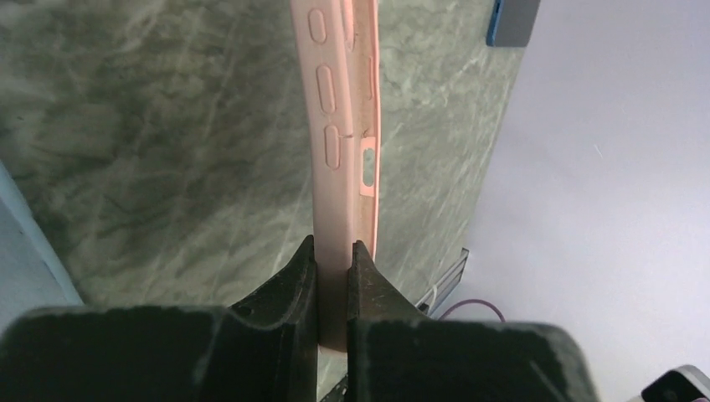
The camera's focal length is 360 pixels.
> the depth at the spot at (608, 254)?
0.553 m
> What distance is there between the spot at (608, 254) and the spot at (446, 309)?
0.295 m
> What's the depth to the spot at (218, 92)?
0.142 m
> What depth would a depth sensor at the camera report for the spot at (125, 104)?
0.116 m
> How far back from the lens is the spot at (136, 163)?
0.125 m
